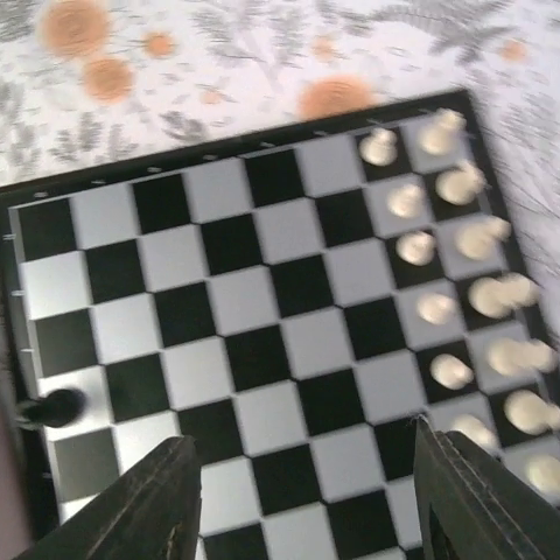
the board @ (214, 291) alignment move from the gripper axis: left: 5.7 centimetres and down: 4.7 centimetres
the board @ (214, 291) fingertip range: 18.4 centimetres
